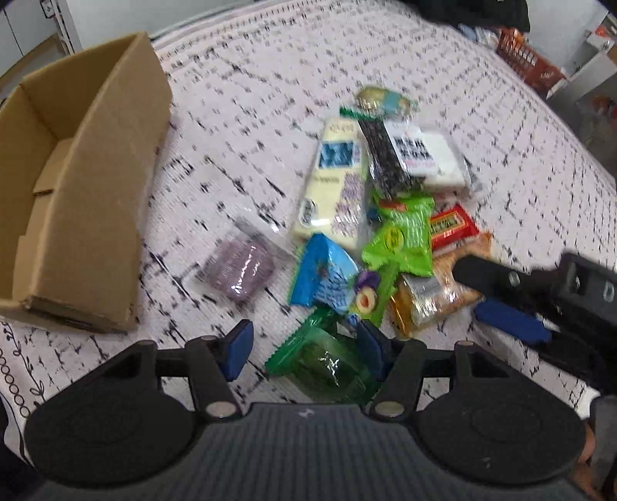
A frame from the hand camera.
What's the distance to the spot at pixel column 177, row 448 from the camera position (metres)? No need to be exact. approx. 0.04 m
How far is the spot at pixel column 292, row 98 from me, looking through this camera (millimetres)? approx. 249 mm
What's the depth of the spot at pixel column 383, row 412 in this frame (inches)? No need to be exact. approx. 2 in
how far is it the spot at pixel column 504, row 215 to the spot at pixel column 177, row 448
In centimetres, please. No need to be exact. approx. 28 cm
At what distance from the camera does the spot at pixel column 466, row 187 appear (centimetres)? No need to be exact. approx. 19 cm
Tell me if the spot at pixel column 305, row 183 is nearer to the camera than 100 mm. no
